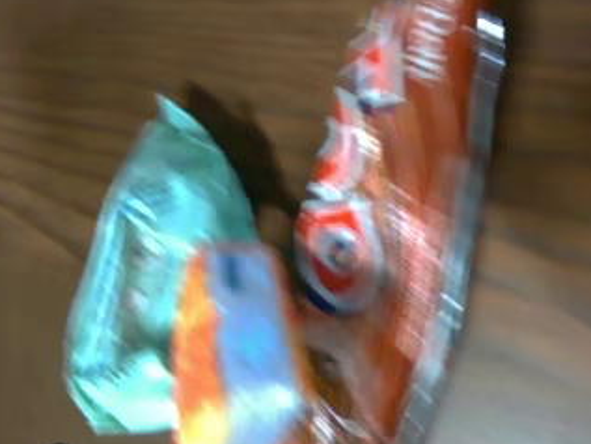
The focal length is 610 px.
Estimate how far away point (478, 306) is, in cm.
18.0
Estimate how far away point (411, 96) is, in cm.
15.4
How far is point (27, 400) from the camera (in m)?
0.281
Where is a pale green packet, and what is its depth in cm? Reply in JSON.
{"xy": [176, 202], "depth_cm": 18.6}
